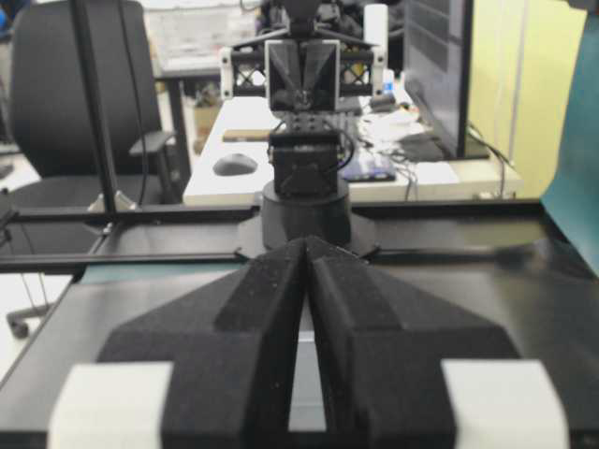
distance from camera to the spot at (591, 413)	21.9 in.
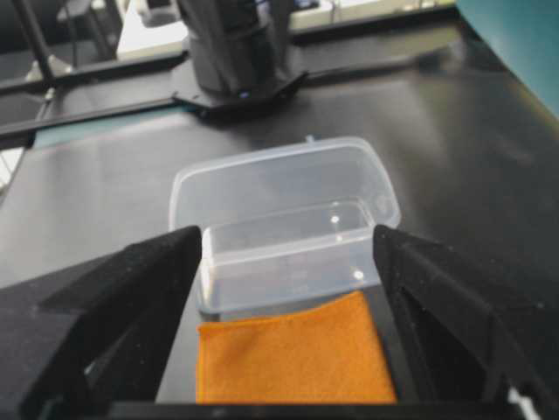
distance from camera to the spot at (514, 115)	26.6 in.
